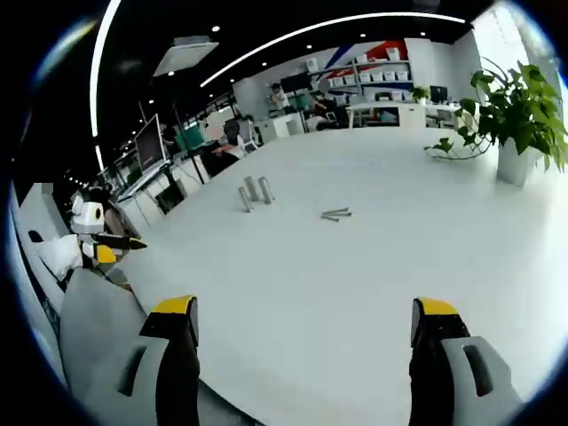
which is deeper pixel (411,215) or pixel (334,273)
pixel (411,215)
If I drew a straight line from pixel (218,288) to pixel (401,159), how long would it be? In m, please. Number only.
0.570
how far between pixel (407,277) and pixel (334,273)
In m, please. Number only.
0.099
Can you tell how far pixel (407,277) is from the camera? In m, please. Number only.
0.201
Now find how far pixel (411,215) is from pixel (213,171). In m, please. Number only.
2.579
